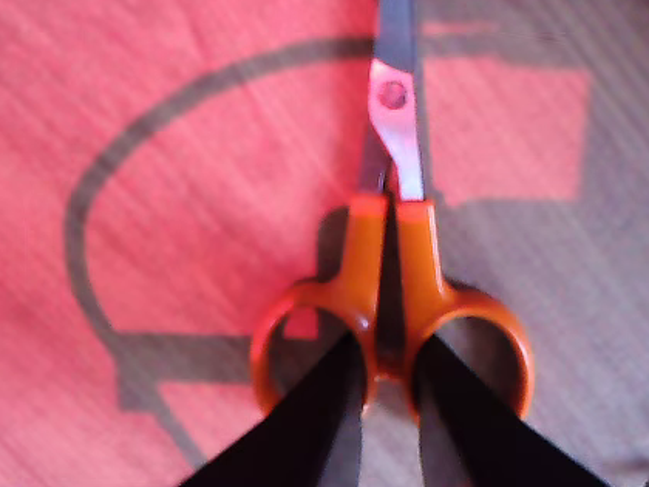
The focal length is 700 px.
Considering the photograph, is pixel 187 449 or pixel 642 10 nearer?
pixel 642 10

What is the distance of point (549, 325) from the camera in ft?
0.426

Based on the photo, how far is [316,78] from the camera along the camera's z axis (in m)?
0.122

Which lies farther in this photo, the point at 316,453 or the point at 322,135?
the point at 322,135

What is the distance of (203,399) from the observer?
0.486ft

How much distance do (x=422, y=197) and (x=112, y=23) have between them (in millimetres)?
62

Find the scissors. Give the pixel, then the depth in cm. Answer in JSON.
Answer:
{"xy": [391, 190], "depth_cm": 12.5}

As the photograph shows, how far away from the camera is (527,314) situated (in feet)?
0.426

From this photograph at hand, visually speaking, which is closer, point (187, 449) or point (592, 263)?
point (592, 263)

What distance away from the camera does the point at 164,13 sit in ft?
0.403

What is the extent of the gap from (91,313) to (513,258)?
8.4 cm

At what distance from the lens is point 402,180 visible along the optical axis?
0.119 m

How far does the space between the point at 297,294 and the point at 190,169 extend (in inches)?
1.20

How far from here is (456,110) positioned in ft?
0.392

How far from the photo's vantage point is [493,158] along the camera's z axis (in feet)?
0.398

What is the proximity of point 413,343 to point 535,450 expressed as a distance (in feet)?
0.126

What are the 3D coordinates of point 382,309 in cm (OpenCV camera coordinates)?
(1.1, 1.3, 13.4)

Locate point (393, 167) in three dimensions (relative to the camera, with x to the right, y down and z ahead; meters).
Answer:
(0.012, -0.013, 0.123)
